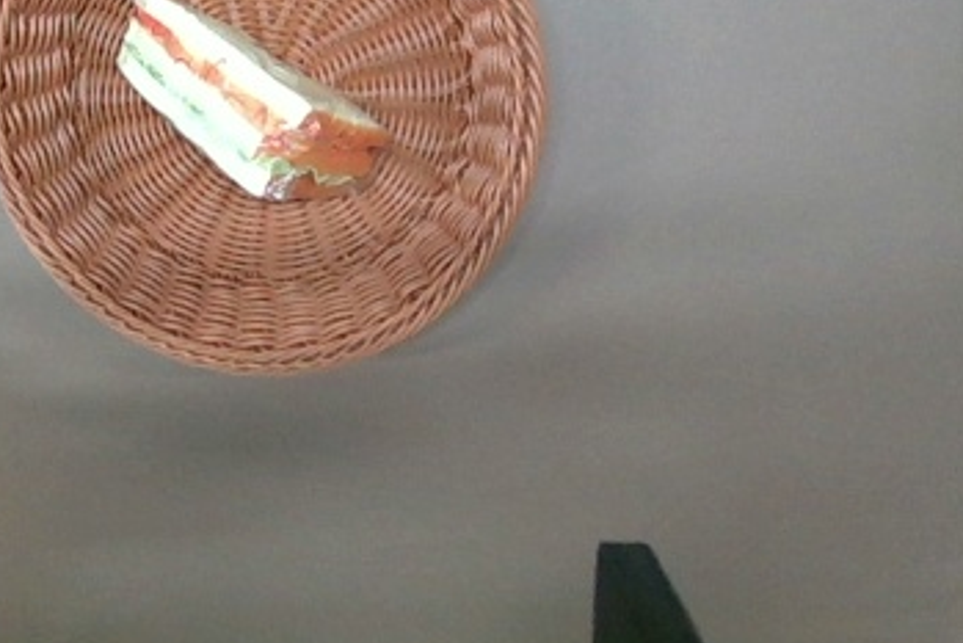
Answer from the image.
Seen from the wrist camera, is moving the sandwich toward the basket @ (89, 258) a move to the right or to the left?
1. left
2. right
1
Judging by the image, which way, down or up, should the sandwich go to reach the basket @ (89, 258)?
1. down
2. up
1
